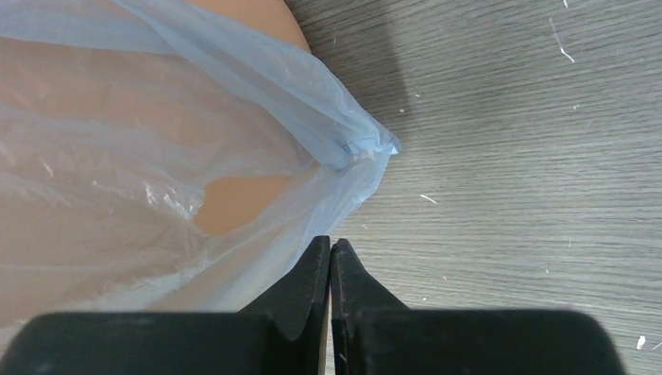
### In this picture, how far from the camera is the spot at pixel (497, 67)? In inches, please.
The camera is separated from the spot at pixel (497, 67) by 7.1 inches.

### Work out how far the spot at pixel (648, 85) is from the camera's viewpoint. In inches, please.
Looking through the camera, the spot at pixel (648, 85) is about 6.1 inches away.

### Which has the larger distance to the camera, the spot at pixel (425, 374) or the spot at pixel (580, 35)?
Looking at the spot at pixel (425, 374) and the spot at pixel (580, 35), the one further back is the spot at pixel (580, 35).

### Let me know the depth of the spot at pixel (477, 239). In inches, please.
The range from the camera to the spot at pixel (477, 239) is 8.6 inches.

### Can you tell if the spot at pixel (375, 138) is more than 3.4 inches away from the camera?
Yes.

